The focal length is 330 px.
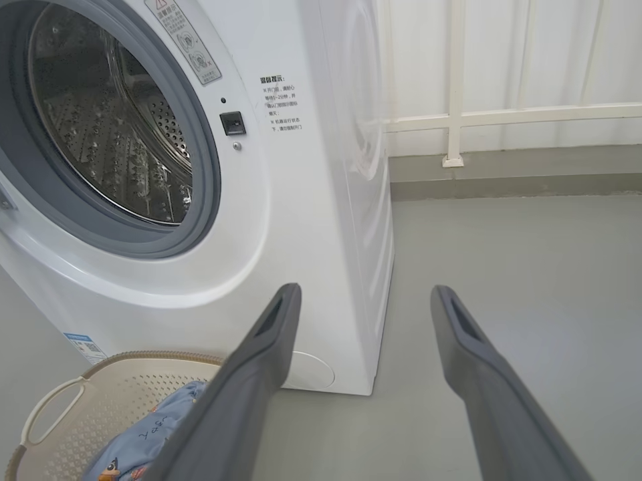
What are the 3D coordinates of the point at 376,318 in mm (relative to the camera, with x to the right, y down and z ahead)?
(92, 130, 551)

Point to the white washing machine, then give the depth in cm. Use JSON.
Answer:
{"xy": [302, 201], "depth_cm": 34.0}

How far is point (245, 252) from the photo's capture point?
42.2 cm

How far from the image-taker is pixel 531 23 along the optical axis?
0.853 m

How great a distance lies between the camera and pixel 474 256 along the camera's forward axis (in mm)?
783

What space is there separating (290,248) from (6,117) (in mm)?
394

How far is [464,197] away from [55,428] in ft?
3.518

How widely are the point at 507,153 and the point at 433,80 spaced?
0.377m

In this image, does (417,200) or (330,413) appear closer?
(330,413)

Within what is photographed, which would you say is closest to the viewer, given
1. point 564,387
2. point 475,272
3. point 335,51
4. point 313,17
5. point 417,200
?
point 313,17

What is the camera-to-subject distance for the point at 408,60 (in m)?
0.994

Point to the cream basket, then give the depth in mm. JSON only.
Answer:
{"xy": [116, 381], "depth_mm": 560}

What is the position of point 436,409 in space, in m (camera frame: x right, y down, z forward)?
(0.176, 0.262, 0.497)

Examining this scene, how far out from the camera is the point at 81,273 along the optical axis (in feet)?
1.743

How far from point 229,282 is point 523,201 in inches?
35.27

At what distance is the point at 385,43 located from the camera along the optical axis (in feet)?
3.170

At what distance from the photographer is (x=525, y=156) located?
3.468 feet

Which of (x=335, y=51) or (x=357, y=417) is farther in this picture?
(x=357, y=417)

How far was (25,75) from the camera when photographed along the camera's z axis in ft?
1.413
